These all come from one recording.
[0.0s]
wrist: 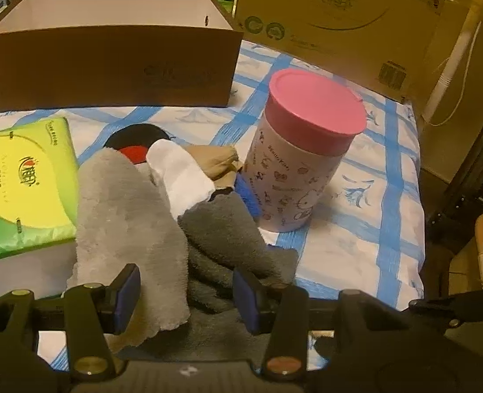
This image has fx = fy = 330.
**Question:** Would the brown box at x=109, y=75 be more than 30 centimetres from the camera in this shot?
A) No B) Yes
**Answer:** B

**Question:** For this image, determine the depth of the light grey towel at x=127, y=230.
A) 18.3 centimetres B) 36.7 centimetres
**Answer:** A

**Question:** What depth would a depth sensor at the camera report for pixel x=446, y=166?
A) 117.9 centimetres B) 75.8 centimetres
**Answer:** A

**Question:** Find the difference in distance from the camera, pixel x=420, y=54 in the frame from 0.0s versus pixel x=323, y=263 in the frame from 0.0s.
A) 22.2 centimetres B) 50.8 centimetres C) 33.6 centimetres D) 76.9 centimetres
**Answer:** A

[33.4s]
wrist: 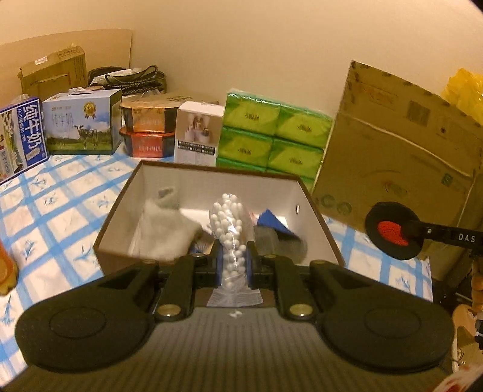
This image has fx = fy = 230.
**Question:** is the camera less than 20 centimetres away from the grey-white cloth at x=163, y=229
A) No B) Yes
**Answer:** A

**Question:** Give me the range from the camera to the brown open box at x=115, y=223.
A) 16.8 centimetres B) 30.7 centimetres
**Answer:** B

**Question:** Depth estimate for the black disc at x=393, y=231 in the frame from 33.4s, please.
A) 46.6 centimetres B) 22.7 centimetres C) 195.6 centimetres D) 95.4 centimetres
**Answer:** B

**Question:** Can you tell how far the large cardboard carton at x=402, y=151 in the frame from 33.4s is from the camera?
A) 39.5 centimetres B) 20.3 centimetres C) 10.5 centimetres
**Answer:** A

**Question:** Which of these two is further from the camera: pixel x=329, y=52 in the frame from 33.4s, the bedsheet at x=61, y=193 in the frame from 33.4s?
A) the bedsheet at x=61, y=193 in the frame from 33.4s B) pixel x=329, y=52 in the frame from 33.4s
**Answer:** B

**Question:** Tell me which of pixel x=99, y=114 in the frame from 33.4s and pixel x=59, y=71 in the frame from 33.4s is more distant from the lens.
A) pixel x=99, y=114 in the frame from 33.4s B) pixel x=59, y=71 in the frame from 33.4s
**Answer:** B

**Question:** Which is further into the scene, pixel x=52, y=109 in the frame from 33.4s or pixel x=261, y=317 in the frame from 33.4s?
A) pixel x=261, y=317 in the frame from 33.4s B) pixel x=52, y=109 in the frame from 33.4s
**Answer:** B

